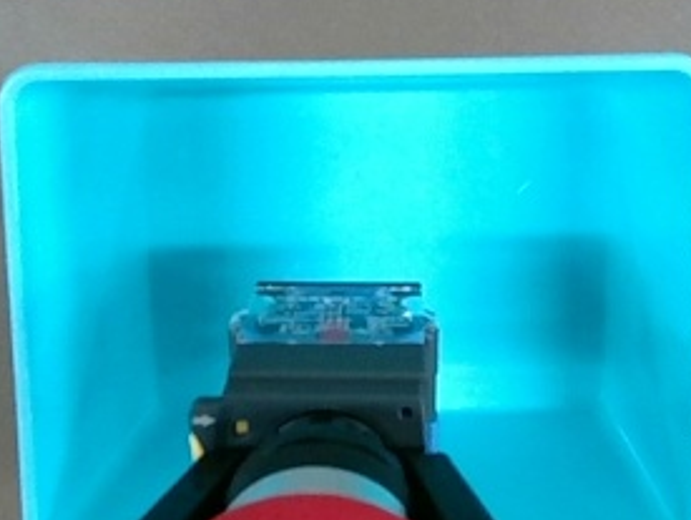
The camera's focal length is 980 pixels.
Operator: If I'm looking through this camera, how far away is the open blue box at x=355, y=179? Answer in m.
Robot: 0.265 m
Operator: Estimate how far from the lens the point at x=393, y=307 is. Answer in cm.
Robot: 19.0 cm
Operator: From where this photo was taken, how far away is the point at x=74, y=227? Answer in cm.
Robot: 22.4 cm
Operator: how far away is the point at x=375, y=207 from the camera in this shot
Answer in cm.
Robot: 26.6 cm
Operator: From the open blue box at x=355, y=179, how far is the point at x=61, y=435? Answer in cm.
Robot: 9.8 cm
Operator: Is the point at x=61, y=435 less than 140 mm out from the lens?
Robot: No
